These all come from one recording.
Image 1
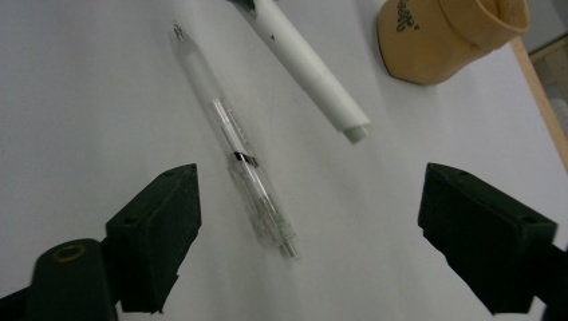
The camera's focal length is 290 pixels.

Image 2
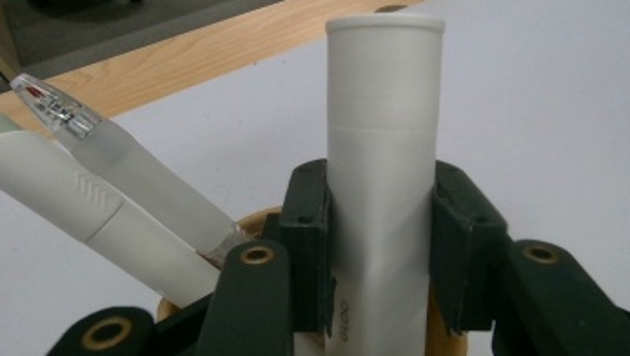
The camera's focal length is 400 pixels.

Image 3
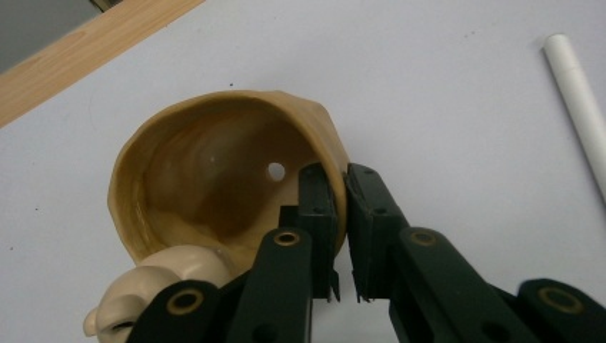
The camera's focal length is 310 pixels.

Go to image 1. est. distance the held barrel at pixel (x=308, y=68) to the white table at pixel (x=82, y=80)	11.3 centimetres.
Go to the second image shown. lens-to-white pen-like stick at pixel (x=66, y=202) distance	8.1 centimetres.
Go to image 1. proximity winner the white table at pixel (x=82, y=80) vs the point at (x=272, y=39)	The point at (x=272, y=39).
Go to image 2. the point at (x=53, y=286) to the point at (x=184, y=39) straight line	22.5 centimetres.
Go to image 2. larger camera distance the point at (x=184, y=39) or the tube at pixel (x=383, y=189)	The point at (x=184, y=39).
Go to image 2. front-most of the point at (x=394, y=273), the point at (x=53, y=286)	The point at (x=394, y=273).
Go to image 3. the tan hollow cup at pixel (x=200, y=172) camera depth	15.5 centimetres.
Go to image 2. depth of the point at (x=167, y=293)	9.5 centimetres.
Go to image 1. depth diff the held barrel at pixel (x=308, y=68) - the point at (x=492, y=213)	4.1 centimetres.
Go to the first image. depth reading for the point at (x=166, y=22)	17.0 centimetres.
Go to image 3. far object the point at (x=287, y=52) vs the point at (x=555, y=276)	The point at (x=287, y=52).
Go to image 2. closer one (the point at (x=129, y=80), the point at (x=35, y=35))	The point at (x=129, y=80).
